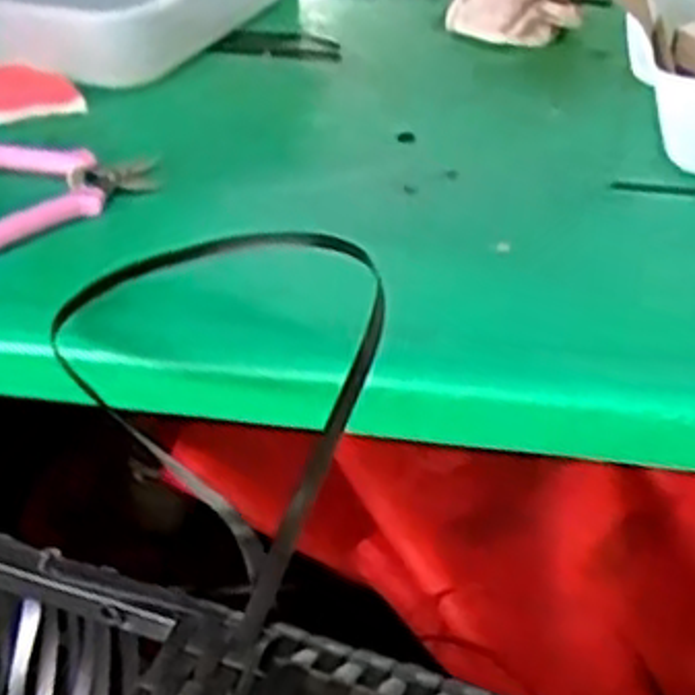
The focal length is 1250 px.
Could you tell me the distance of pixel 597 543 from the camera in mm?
1013

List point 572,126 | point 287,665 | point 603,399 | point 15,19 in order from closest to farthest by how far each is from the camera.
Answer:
point 287,665 < point 603,399 < point 572,126 < point 15,19

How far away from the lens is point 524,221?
2.406 feet

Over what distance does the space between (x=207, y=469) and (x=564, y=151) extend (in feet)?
1.272

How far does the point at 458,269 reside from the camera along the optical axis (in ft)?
2.273

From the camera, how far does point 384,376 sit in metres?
0.621

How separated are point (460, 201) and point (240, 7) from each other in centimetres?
35.5

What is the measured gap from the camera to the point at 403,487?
3.423ft

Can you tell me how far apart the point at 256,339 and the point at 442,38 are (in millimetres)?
425

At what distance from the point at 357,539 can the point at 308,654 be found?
58.0 cm

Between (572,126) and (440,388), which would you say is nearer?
(440,388)

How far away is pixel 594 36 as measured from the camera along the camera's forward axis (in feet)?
3.121

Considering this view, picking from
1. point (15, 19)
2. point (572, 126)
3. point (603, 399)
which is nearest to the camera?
point (603, 399)

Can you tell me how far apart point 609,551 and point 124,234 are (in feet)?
1.609

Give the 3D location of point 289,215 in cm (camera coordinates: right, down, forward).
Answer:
(-3.5, -7.9, 75.5)

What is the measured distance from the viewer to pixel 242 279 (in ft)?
2.210

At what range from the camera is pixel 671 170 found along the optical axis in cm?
77.5

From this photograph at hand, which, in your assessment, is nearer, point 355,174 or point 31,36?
point 355,174

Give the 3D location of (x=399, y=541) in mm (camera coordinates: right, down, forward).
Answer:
(41, 153, 983)

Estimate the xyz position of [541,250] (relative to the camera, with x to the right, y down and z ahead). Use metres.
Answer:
(0.107, -0.053, 0.702)

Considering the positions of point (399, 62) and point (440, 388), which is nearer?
point (440, 388)

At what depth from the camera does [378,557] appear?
998 mm

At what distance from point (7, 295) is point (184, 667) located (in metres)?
0.325
